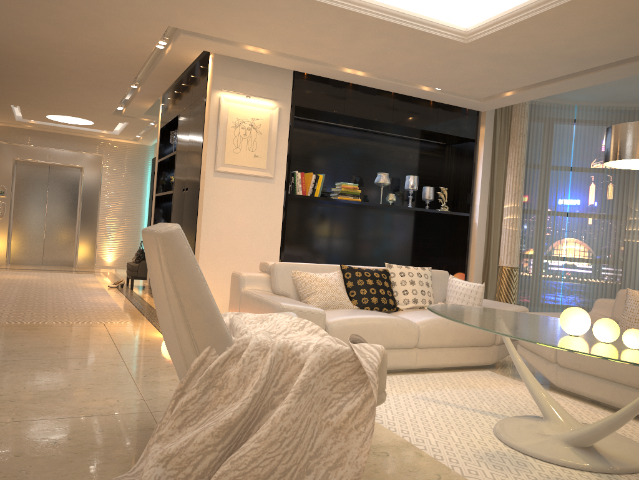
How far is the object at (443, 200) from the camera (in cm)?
675.9
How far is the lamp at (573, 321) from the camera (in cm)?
278.1
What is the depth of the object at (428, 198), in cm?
696.2
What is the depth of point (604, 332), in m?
2.568
